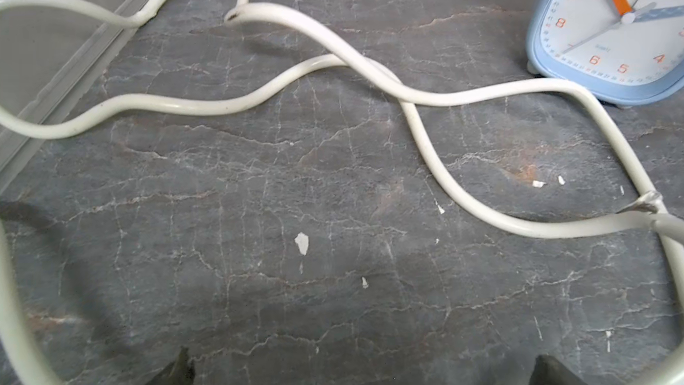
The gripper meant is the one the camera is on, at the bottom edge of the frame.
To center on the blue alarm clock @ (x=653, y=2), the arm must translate right.
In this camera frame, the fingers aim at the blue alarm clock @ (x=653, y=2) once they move up.
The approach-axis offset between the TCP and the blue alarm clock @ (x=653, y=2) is 13 centimetres.
